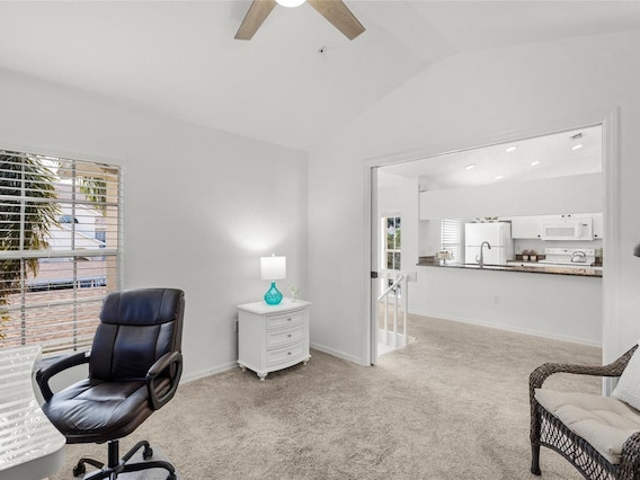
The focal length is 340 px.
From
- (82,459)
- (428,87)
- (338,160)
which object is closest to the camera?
(82,459)

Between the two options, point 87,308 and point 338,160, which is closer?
point 87,308

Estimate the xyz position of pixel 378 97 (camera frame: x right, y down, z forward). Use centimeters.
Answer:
(58, -143, 347)

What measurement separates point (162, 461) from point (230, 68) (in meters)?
2.71

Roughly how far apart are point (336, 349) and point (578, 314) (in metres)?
3.30

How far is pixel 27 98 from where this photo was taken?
2.39 meters

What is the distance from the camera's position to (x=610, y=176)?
7.51 feet

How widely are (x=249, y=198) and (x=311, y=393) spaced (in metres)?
2.04

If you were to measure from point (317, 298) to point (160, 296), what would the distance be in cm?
227

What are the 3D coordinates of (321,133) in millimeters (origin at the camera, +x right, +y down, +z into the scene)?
(16, -1228, 3964)

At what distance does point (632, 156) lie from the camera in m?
2.22

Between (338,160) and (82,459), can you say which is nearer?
(82,459)

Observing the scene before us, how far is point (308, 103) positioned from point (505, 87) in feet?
5.59

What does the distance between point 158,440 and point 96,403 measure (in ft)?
2.49

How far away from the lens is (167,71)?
2.57m

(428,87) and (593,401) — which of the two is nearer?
(593,401)

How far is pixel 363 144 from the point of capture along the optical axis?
3.68 meters

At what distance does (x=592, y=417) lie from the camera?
67.8 inches

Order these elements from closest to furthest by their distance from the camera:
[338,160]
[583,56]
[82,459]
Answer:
[82,459]
[583,56]
[338,160]

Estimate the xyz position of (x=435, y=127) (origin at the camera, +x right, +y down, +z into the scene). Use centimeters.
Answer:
(105, -102, 315)

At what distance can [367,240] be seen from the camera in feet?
12.1

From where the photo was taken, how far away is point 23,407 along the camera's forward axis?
1.07 meters

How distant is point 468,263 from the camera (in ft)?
23.3
